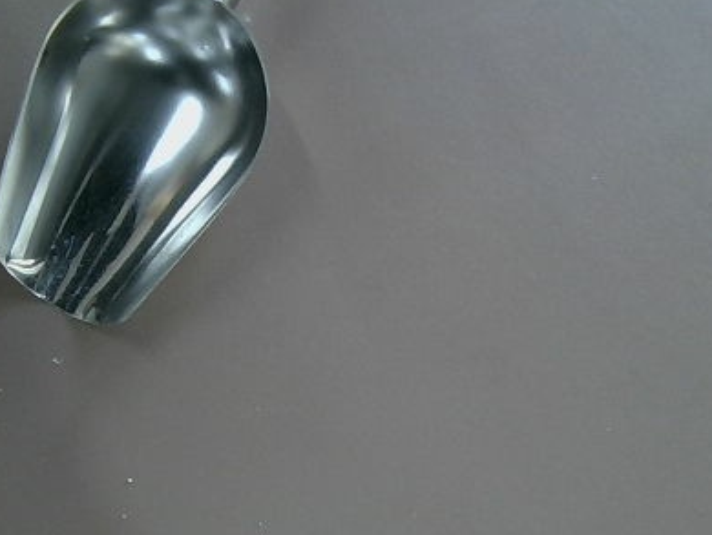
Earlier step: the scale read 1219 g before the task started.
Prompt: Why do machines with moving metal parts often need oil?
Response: Oil reduces friction between the moving parts, so they wear more slowly and stay cooler.

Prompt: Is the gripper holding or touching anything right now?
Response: No gripper fingers are visible, so I can't tell whether it is holding or touching anything.

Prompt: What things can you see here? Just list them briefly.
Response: A shiny metal scoop, a plain grey surface, a few tiny pale specks

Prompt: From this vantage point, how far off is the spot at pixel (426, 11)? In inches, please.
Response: 15.6 inches

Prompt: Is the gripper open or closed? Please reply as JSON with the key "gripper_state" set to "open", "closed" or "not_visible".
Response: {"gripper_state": "not_visible"}

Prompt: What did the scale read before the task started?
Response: The scale read 1219 g before the task started.

